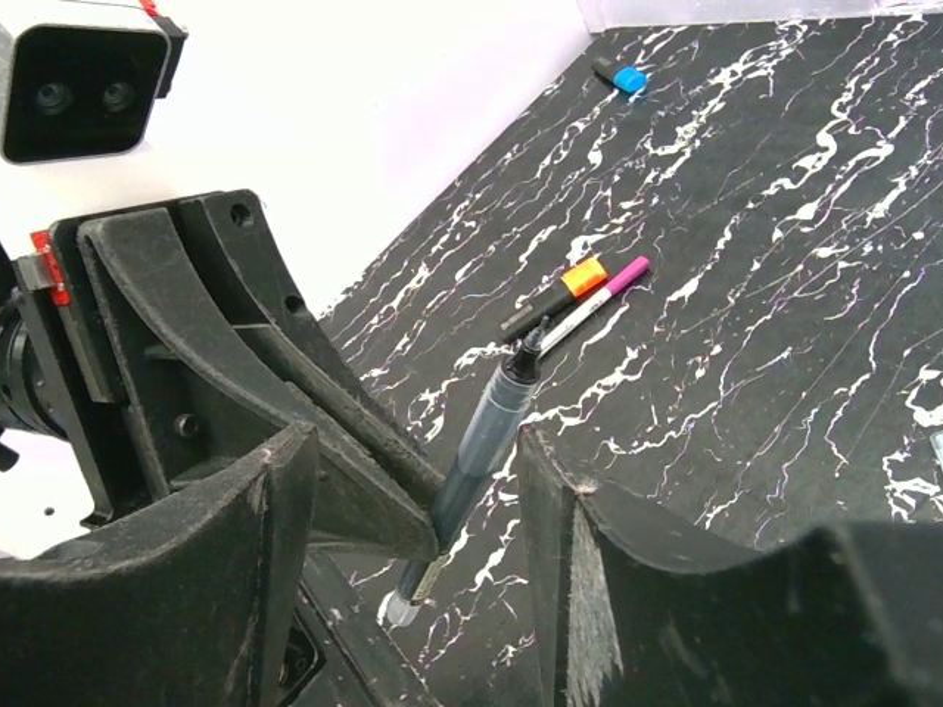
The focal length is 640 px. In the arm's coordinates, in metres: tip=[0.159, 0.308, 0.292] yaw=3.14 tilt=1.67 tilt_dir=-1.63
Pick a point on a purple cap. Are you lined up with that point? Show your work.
Purple cap: at (640, 265)
Spot straight below the gripper: (451, 475)
Gap right in the picture ≈ 0.054 m
Gap up in the picture ≈ 0.344 m
Picture right, in the arm's axes = (cos(yaw), sin(yaw)) = (cos(3.14), sin(3.14)) = (-1.000, 0.002)
Picture up, in the arm's axes = (-sin(yaw), cos(yaw)) = (-0.002, -1.000)
Move = gap right * picture right + gap up * picture up = 0.054 * (-1.000, 0.002) + 0.344 * (-0.002, -1.000) = (-0.055, -0.344) m
Goal = tip + move = (0.159, 0.308) + (-0.055, -0.344) = (0.104, -0.036) m
Length of the move = sqrt((-0.055)^2 + (-0.344)^2) = 0.348 m
Lined up (within 0.02 m)? 0.348 >= 0.02, so no
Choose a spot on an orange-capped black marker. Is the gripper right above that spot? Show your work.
Orange-capped black marker: at (582, 279)
Spot straight below the gripper: (451, 475)
Gap right in the picture ≈ 0.007 m
Gap up in the picture ≈ 0.349 m
Picture right, in the arm's axes = (cos(yaw), sin(yaw)) = (cos(3.14), sin(3.14)) = (-1.000, 0.002)
Picture up, in the arm's axes = (-sin(yaw), cos(yaw)) = (-0.002, -1.000)
Move = gap right * picture right + gap up * picture up = 0.007 * (-1.000, 0.002) + 0.349 * (-0.002, -1.000) = (-0.008, -0.349) m
Goal = tip + move = (0.159, 0.308) + (-0.008, -0.349) = (0.151, -0.041) m
Length of the move = sqrt((-0.008)^2 + (-0.349)^2) = 0.349 m
Lined up (within 0.02 m)? 0.349 >= 0.02, so no
